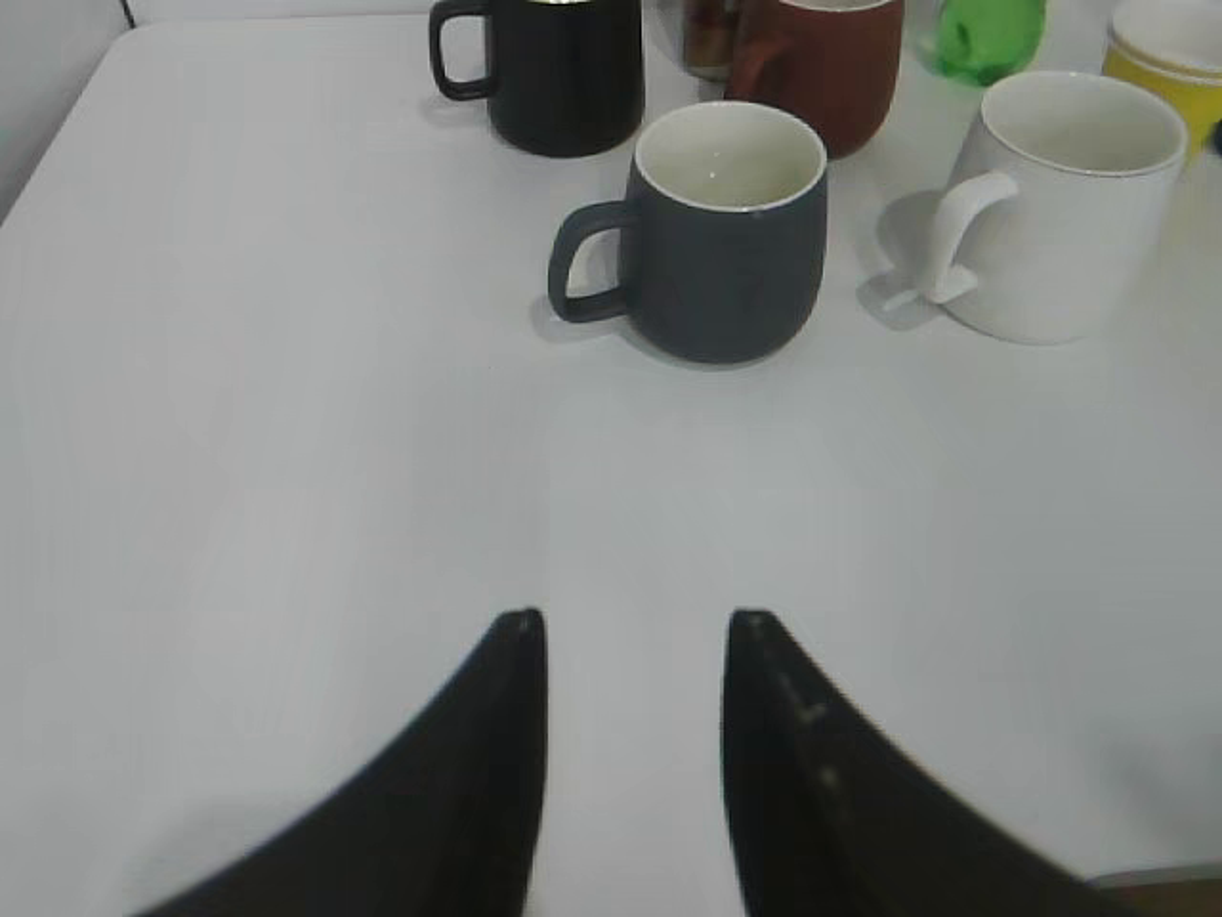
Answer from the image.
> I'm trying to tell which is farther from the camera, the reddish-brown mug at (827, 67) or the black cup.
Probably the reddish-brown mug.
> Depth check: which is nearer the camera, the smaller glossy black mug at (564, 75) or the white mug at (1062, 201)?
That would be the white mug.
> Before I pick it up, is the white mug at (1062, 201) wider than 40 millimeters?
yes
